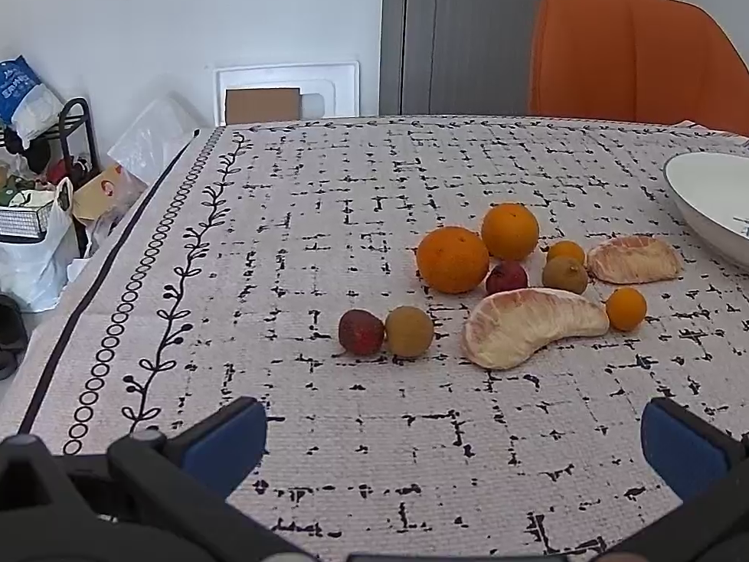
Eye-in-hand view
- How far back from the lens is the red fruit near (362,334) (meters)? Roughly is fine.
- 0.28 m from the camera.
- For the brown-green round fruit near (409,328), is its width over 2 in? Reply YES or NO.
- NO
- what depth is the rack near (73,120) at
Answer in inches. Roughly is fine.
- The depth is 59 in.
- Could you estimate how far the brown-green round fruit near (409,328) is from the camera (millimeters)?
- It's 288 mm away.
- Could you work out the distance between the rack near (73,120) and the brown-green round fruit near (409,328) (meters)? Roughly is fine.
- That's roughly 1.78 m.
